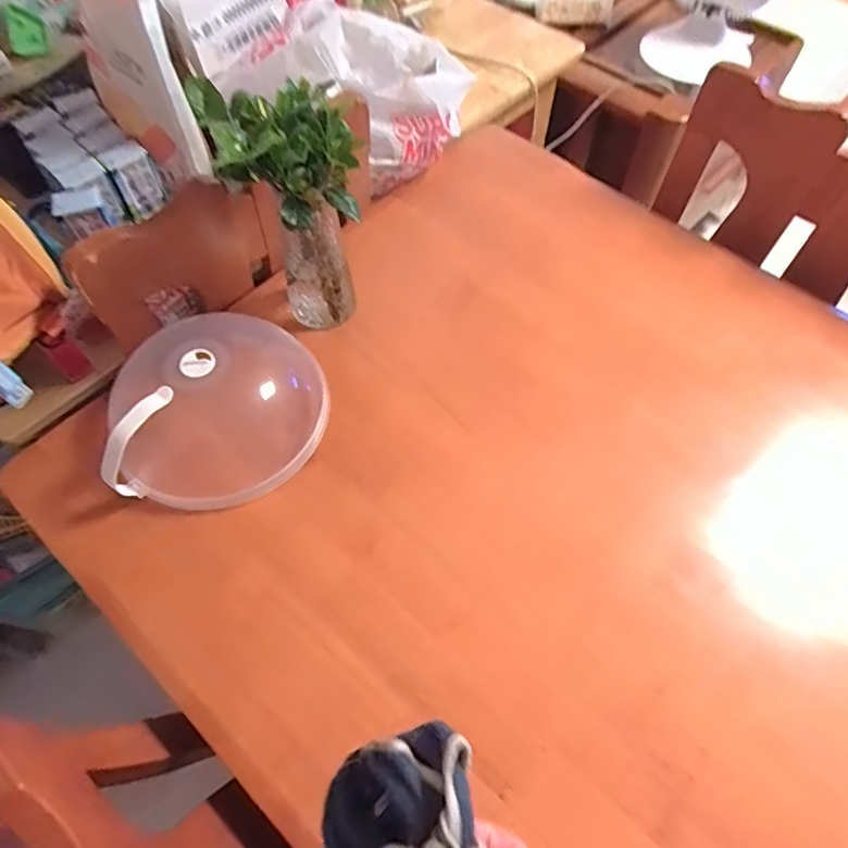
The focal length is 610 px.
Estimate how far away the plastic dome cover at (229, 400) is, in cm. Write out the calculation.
Edge pixels: (107, 407), (330, 407)
Real size ~ 25.1 cm
Size in the image = 330 - 107 = 223 px
Depth = focal length * real size / size in the image = 610 * 25.1 / 223 = 68.7 cm
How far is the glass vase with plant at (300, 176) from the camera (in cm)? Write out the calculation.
Edge pixels: (201, 76), (340, 324)
Real size ~ 31.7 cm
Size in the image = sqrt((340 - 201)**2 + (324 - 76)**2) = 284 px
Depth = focal length * real size / size in the image = 610 * 31.7 / 284 = 68.1 cm
